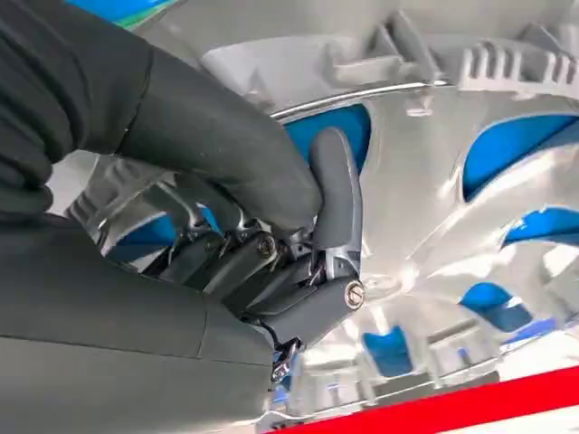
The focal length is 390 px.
Question: Give the depth of pixel (564, 229) relative to the camera. Use cm. Round it.
Answer: roughly 25 cm

Question: What depth would a depth sensor at the camera report for pixel (346, 372), in cm? Round it.
Answer: roughly 36 cm

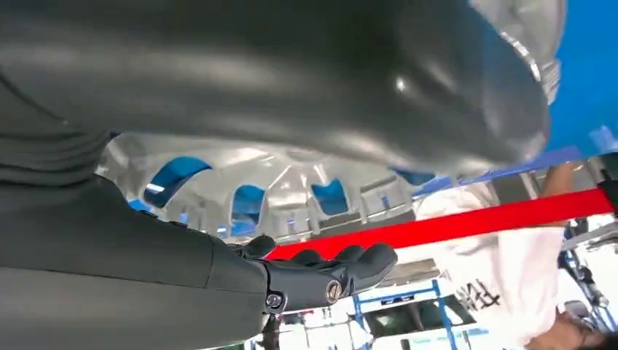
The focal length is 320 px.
Question: Give the depth of pixel (368, 213) relative to the camera. Use cm. Round it.
Answer: roughly 39 cm

